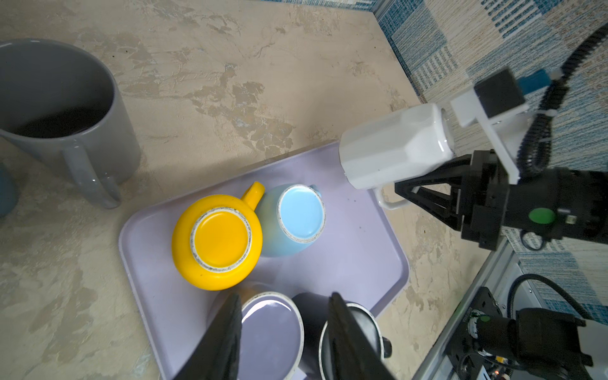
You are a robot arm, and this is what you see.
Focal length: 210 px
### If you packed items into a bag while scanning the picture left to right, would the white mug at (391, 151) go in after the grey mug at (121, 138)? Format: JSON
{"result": "yes"}

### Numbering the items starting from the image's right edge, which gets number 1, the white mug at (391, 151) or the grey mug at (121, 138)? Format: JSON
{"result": "the white mug"}

